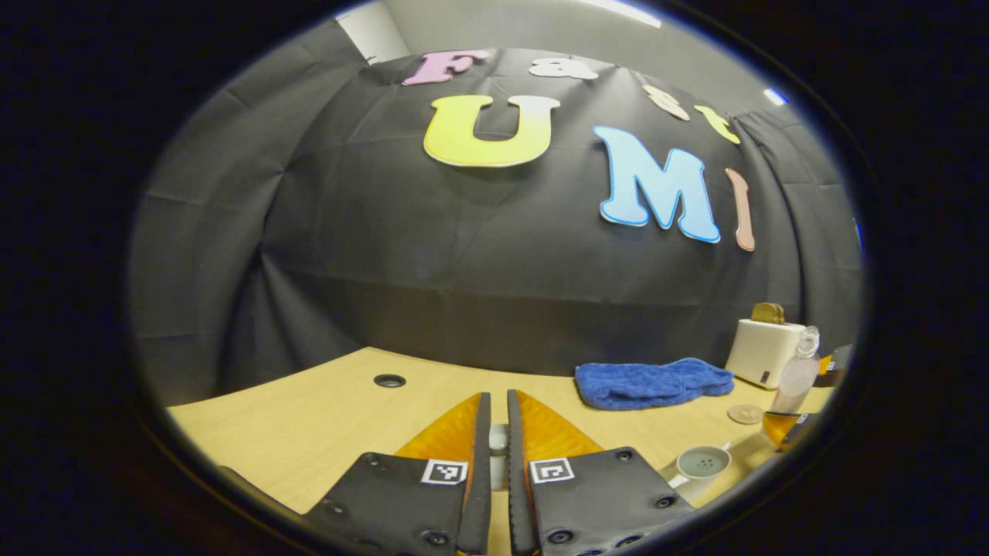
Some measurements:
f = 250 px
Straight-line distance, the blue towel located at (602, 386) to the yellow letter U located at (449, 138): 67.8 cm.
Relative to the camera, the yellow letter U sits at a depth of 49.0 cm.
